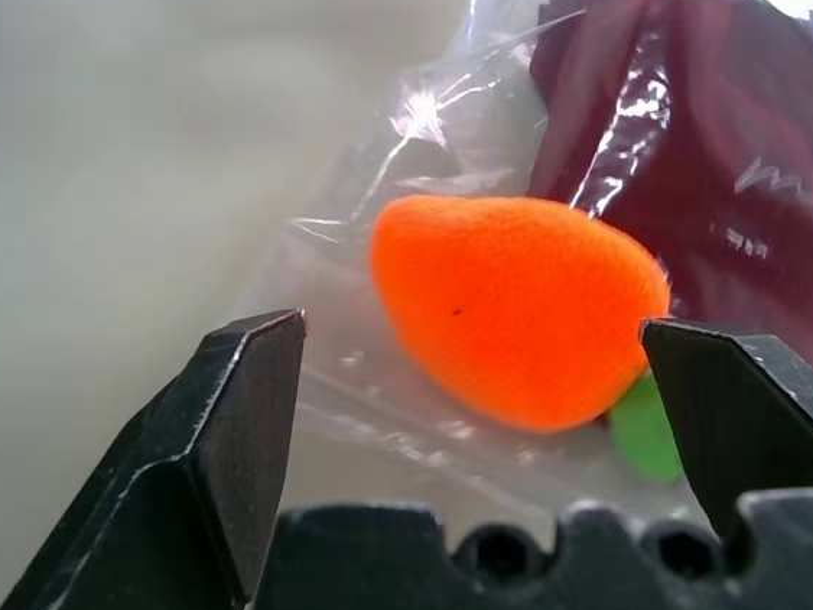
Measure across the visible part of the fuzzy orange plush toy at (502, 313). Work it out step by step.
Physical size ≈ 5.4 cm
Edge pixels: (467, 403), (548, 201)
Size in pixels = √((548 − 467)² + (403 − 201)²) = 218 px
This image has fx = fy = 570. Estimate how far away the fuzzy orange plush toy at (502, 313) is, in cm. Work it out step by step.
Distance from the camera = focal length × physical size / size in pixels = 570 × 5.4 / 218 = 14.1 cm
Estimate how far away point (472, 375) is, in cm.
14.0
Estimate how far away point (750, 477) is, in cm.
7.0
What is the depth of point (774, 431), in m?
0.066
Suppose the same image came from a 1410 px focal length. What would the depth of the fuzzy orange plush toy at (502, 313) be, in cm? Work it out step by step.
Distance from the camera = focal length × physical size / size in pixels = 1410 × 5.4 / 218 = 34.9 cm
